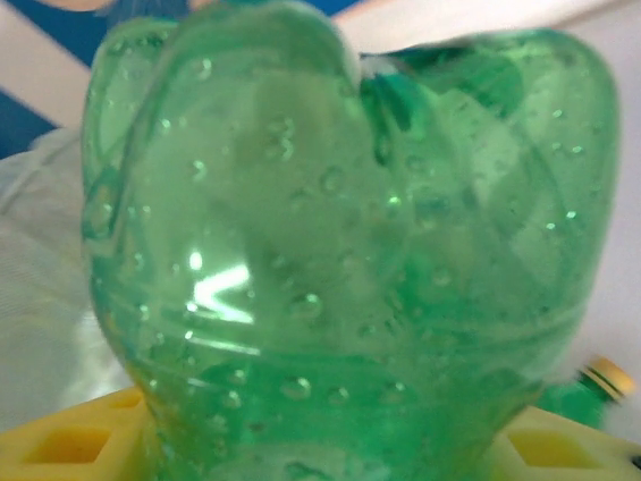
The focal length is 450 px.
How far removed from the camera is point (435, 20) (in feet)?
1.711

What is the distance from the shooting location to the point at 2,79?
565mm

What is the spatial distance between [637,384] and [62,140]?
50.2cm

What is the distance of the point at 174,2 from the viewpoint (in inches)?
19.21

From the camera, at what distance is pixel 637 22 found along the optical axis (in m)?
0.472

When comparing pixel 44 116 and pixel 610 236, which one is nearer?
pixel 610 236

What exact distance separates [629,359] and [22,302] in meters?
0.526

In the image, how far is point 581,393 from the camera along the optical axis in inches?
12.87

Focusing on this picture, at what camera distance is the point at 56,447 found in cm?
6.6

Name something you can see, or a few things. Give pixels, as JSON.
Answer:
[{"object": "green bottle", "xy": [340, 260]}]

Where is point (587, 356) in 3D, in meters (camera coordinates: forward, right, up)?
(0.370, 0.219, -0.096)

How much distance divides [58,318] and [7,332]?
4.8 centimetres

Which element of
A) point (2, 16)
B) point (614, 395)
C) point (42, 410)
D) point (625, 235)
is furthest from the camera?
point (2, 16)

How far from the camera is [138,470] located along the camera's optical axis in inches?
2.42

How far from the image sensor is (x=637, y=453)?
0.066 metres

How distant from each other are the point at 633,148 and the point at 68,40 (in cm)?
61.8

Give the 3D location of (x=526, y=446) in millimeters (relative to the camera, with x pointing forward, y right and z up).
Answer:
(71, 33, -33)

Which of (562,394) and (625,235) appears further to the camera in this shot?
(625,235)
